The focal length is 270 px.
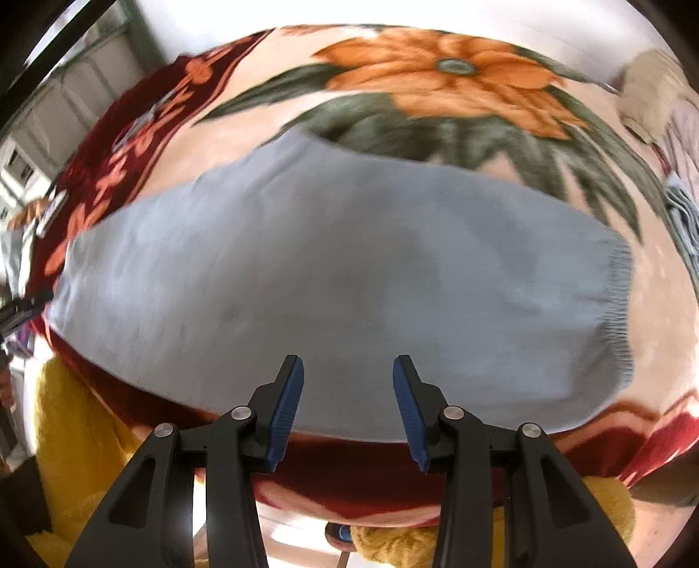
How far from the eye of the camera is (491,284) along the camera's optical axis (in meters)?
0.155

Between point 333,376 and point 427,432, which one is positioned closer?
point 427,432

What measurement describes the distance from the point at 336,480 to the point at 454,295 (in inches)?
5.77

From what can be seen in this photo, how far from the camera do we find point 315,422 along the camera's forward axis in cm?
14.7

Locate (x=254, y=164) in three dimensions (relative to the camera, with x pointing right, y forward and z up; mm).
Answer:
(-78, 193, 107)

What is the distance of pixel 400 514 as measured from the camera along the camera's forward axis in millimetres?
151

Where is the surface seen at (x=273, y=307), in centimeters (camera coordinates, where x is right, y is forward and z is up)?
(-4.9, 17.0, -0.8)

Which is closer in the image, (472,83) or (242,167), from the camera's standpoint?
(242,167)

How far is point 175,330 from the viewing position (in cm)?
17.1

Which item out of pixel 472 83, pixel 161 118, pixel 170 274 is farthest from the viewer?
pixel 161 118

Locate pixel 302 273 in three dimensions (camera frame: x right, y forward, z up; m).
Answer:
(-0.031, 0.174, 0.014)

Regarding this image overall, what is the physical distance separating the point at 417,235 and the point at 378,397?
10.4cm

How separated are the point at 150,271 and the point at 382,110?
28.2 cm

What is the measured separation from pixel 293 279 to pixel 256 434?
0.382 ft

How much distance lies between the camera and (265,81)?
343 millimetres

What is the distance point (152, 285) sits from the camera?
18.3 centimetres

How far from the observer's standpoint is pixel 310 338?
0.162m

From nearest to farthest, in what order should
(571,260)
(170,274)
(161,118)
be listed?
1. (571,260)
2. (170,274)
3. (161,118)

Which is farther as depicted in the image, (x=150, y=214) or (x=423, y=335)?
(x=150, y=214)

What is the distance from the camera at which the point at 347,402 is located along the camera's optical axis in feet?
0.490

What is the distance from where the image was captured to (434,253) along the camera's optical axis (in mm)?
164

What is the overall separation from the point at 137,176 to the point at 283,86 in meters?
0.262

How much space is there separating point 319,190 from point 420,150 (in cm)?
10.2
